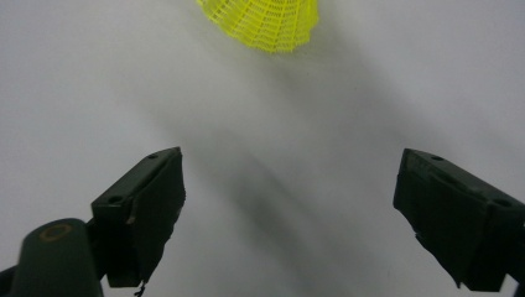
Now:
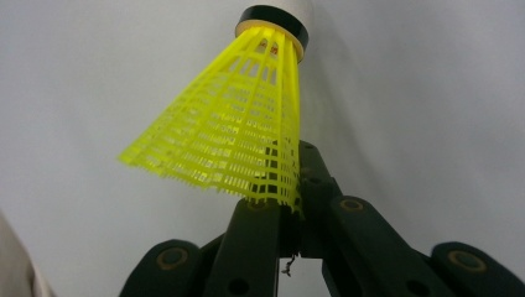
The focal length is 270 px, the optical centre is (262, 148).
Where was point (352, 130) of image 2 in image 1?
[348, 59]
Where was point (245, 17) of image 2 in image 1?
out of view
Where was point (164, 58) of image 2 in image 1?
[147, 32]
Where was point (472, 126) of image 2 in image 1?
[448, 31]
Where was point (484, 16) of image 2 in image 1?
out of view
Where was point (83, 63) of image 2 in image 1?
[57, 56]
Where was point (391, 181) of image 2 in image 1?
[397, 98]
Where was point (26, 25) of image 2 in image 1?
out of view
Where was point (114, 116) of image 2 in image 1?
[102, 104]
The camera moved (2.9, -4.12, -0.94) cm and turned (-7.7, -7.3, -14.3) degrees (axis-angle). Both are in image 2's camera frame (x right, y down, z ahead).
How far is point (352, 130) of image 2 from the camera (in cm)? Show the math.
In image 1: (348, 59)
Lens distortion: small
With the camera's turn undone = (348, 59) rotated by (7.7, 7.3, 14.3) degrees = (420, 42)
Shift in y = 42 - 130 = -88 px
Pixels from centre = 42 - 148 = -106 px
Depth = (focal length * move down - pixels from centre * move ahead) / shift = (270 * (-4.12) - (-106) * (-0.94)) / (-88) = (-1112.4 - 99.64) / (-88) = -1212.04 / (-88) = 13.8 cm
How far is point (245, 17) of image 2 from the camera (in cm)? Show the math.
In image 1: out of view, so can't triangulate
Depth by eye: about 7.3 cm
